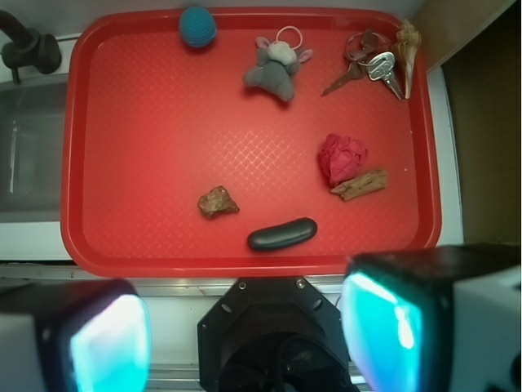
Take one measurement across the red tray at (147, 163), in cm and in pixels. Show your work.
Real size ~ 41.2 cm
Edge pixels: (64, 145), (433, 139)
Apparent size = sqrt((433 - 64)**2 + (145 - 139)**2) = 369 px
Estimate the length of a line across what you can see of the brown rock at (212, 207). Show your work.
Real size ~ 3.5 cm
Edge pixels: (202, 214), (231, 197)
Apparent size = sqrt((231 - 202)**2 + (214 - 197)**2) = 34 px
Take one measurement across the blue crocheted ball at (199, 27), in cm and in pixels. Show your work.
Real size ~ 4.1 cm
Edge pixels: (179, 27), (216, 27)
Apparent size = 216 - 179 = 37 px
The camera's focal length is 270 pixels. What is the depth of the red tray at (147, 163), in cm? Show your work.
Depth = focal length * real size / apparent size = 270 * 41.2 / 369 = 30.1 cm
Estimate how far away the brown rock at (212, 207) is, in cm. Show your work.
Depth = focal length * real size / apparent size = 270 * 3.5 / 34 = 27.8 cm
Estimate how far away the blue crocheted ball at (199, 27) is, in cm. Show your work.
Depth = focal length * real size / apparent size = 270 * 4.1 / 37 = 29.9 cm
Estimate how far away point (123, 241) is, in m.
0.288
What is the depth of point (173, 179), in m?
0.295
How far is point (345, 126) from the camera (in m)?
0.305
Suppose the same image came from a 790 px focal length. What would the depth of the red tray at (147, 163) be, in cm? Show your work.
Depth = focal length * real size / apparent size = 790 * 41.2 / 369 = 88.2 cm
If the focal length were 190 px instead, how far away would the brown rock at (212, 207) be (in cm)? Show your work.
Depth = focal length * real size / apparent size = 190 * 3.5 / 34 = 19.6 cm
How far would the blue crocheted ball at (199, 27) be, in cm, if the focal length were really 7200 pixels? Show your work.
Depth = focal length * real size / apparent size = 7200 * 4.1 / 37 = 797.8 cm
